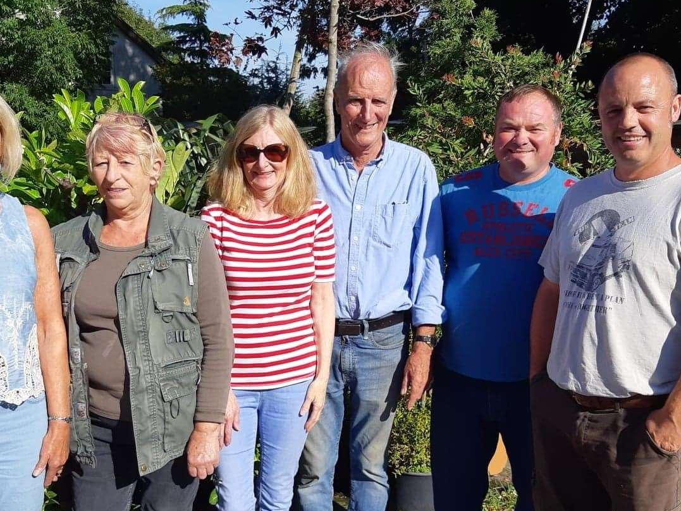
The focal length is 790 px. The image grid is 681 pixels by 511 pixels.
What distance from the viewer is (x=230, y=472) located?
8.71ft

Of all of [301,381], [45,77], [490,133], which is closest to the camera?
[301,381]

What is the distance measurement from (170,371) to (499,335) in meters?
1.23

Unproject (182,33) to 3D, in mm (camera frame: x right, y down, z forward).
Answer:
(-5294, -7367, 26683)

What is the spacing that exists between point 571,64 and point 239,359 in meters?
4.62

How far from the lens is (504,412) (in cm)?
297

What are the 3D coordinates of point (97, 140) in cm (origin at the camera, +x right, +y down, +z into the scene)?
(-75, -35, 242)

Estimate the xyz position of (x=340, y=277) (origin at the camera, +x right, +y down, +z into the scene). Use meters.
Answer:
(0.00, 0.09, 2.97)

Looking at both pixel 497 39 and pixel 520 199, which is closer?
pixel 520 199

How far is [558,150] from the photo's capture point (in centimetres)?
574

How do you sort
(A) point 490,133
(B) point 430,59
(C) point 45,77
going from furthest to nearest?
1. (C) point 45,77
2. (B) point 430,59
3. (A) point 490,133

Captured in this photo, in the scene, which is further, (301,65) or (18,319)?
(301,65)

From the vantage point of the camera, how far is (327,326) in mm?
2820

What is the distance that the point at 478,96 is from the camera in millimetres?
6209

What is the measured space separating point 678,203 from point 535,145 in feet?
2.29

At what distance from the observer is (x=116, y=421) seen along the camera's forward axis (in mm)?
2406

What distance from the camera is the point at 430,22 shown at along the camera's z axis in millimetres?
9809

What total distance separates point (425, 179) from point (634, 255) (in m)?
0.96

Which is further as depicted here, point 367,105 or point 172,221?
point 367,105

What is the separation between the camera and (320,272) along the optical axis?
279cm

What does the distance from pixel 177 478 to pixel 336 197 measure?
1196 mm

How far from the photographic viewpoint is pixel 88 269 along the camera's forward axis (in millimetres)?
2389

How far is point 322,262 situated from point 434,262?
0.48 m
